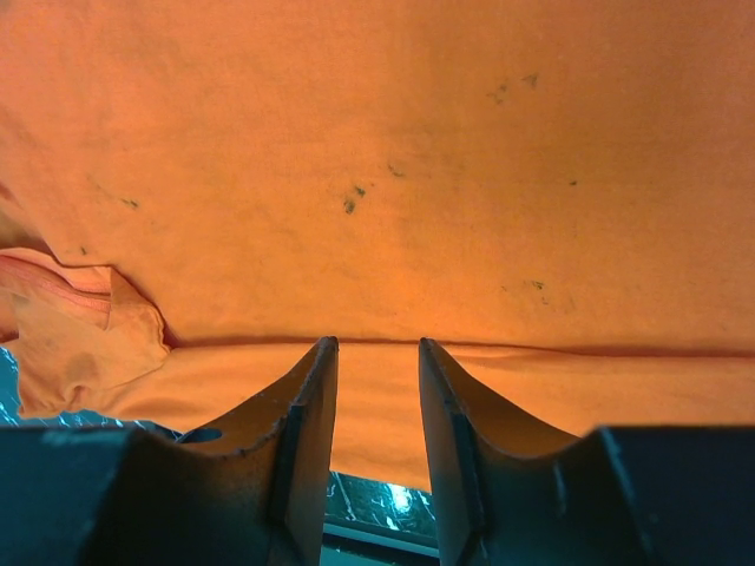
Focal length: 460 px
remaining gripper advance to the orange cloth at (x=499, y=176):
7 centimeters.
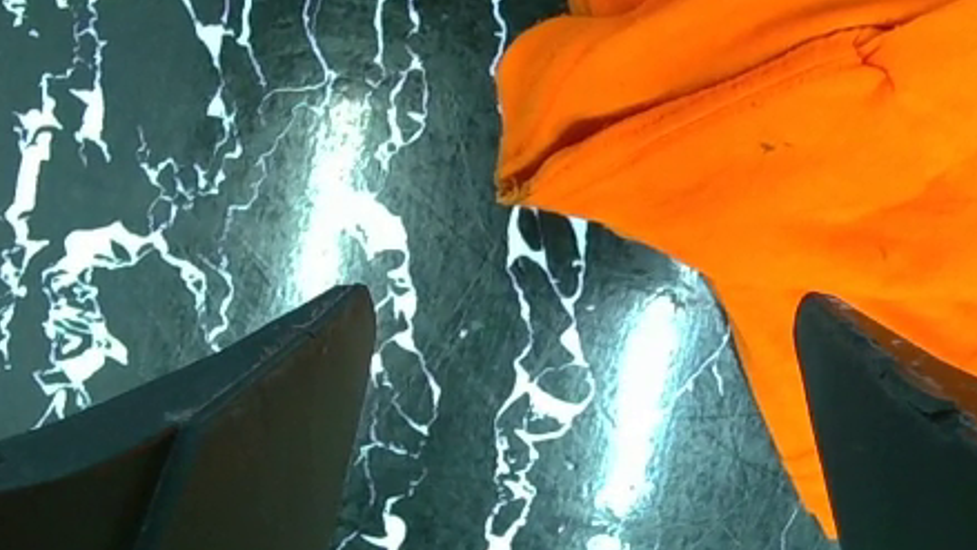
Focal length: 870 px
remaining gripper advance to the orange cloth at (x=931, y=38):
7 centimeters.
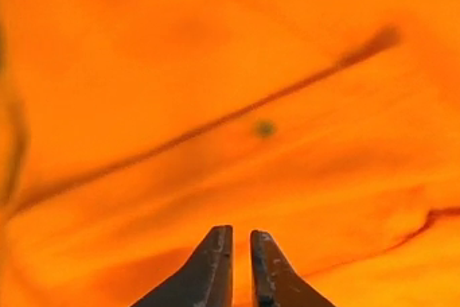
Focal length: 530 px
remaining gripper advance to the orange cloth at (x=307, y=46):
8 centimeters.
